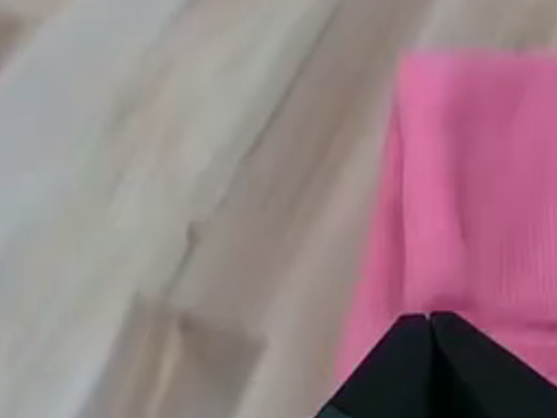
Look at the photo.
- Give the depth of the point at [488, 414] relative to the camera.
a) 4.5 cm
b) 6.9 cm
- b)
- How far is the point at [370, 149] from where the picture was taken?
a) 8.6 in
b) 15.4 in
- a)
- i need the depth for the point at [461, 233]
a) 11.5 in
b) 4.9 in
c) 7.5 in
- c)
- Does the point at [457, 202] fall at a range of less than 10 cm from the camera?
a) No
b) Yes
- a)
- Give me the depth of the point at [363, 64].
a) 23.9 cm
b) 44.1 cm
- a)
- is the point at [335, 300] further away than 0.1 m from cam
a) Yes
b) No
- a)
